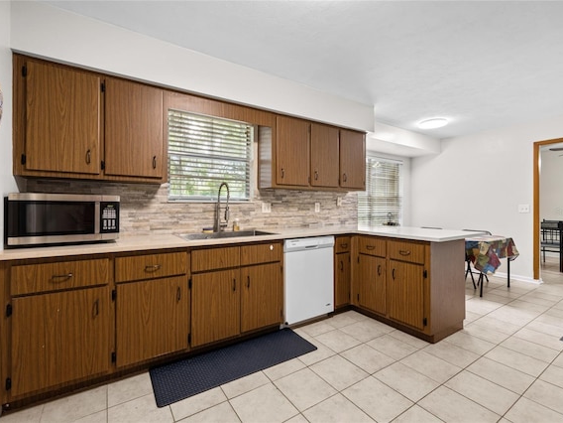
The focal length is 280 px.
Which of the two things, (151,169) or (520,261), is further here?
(520,261)

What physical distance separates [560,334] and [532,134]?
10.6ft

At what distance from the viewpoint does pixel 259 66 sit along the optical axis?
2743mm

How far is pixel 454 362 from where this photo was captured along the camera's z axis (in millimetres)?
2207

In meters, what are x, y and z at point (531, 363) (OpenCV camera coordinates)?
(1.91, 1.17, 2.21)

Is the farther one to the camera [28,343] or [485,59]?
[485,59]

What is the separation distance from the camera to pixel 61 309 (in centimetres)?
168

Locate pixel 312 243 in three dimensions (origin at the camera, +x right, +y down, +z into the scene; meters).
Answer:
(0.31, 0.33, 2.84)

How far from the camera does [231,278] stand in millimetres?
2350

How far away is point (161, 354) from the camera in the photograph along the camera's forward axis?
2025 mm

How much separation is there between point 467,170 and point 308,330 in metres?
4.49

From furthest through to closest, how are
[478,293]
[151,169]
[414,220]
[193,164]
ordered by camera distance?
[414,220], [478,293], [193,164], [151,169]

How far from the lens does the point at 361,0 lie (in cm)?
186

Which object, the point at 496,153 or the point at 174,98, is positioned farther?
the point at 496,153

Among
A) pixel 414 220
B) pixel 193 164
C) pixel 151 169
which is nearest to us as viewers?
pixel 151 169

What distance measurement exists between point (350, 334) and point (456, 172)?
4294mm

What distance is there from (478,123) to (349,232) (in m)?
3.26

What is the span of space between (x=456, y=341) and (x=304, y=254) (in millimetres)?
1550

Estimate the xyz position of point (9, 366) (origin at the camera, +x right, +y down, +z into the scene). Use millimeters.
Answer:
(-1546, 881, 1553)

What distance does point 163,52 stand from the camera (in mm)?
2299

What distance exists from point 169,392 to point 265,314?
0.98 m

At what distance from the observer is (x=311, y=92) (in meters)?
3.23

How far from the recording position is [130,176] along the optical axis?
86.8 inches
